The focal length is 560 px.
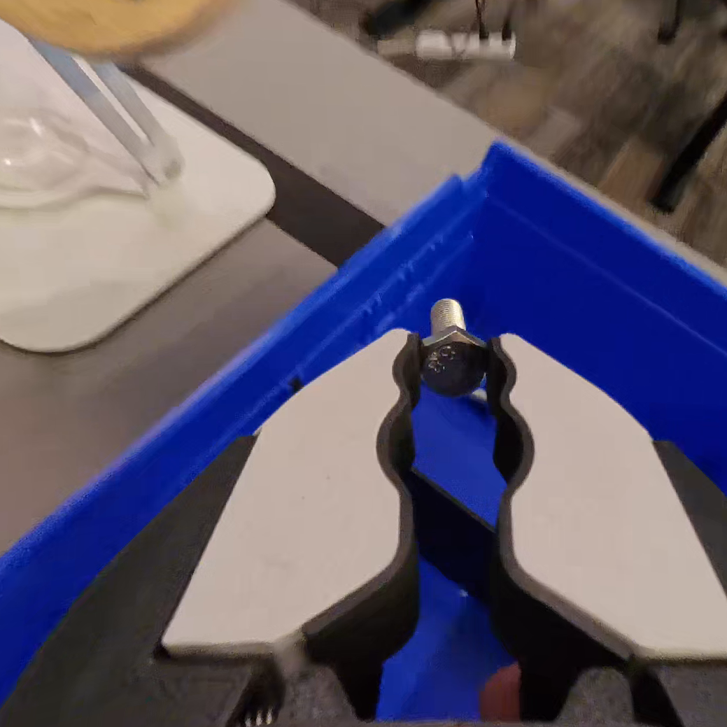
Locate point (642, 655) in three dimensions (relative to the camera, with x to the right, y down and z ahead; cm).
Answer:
(3.1, 3.3, 5.8)

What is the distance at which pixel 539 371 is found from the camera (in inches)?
4.25

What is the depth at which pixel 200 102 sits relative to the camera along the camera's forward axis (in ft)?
1.283

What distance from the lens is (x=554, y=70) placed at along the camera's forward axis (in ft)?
6.093

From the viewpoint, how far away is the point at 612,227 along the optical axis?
23.7 cm

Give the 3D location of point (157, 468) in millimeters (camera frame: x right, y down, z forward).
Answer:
(-56, 30, 172)

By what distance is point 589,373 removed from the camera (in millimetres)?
295

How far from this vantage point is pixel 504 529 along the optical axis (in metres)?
0.076

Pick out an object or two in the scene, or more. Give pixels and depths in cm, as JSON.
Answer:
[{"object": "blue bin", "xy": [642, 329], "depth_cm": 25.7}, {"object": "steel hex bolt", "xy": [446, 361], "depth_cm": 13.8}]

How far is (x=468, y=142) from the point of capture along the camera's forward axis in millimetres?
409

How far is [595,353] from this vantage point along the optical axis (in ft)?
0.932
